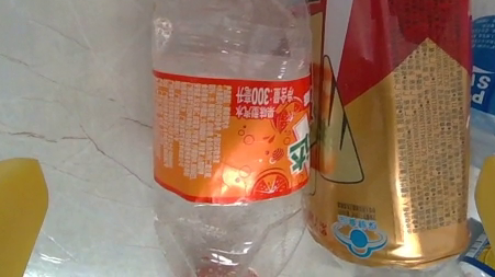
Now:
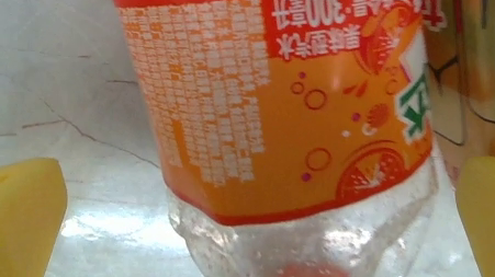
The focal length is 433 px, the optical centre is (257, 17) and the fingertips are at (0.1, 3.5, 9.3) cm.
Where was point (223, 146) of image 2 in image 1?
[199, 157]
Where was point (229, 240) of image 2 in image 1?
[190, 212]
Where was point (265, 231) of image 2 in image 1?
[210, 208]
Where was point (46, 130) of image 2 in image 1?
[76, 143]
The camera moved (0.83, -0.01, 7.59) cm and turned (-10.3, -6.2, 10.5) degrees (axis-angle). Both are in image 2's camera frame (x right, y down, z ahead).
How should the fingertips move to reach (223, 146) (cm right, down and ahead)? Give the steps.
Same point in image 1: (199, 157)
Lens distortion: small
Without the rotation = (199, 157) rotated by (10.3, 6.2, -10.5) degrees = (266, 78)
Parallax in y = 78 - 146 = -68 px
Pixels from centre = 78 - 17 = 61 px
Depth = (focal length * move down - pixels from centre * move ahead) / parallax = (433 * (-0.01) - 61 * 7.59) / (-68) = (-4.33 - 462.99) / (-68) = -467.32 / (-68) = 6.9 cm
Right of the camera = (x - centre x) * depth / focal length = (223 - 257) * 6.9 / 433 = -0.5 cm
Down from the camera = (y - centre y) * depth / focal length = (146 - 17) * 6.9 / 433 = 2.1 cm
Offset = (right, down, depth) - fingertips = (-0.5, 2.1, 6.9) - (0.1, 3.5, 9.3) = (-0.6, -1.4, -2.4) cm
Would closing now pinch that exact spot? no
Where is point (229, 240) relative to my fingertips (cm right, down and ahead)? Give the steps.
Same point in image 1: (190, 212)
Lens distortion: small
Without the rotation = (190, 212) rotated by (10.3, 6.2, -10.5) degrees = (267, 128)
Parallax in y = 128 - 240 = -112 px
Pixels from centre = 128 - 17 = 111 px
Depth = (focal length * move down - pixels from centre * move ahead) / parallax = (433 * (-0.01) - 111 * 7.59) / (-112) = (-4.33 - 842.49) / (-112) = -846.82 / (-112) = 7.6 cm
Right of the camera = (x - centre x) * depth / focal length = (229 - 257) * 7.6 / 433 = -0.5 cm
Down from the camera = (y - centre y) * depth / focal length = (240 - 17) * 7.6 / 433 = 3.9 cm
Offset = (right, down, depth) - fingertips = (-0.5, 3.9, 7.6) - (0.1, 3.5, 9.3) = (-0.6, 0.4, -1.7) cm
Would closing now pinch that exact spot? yes
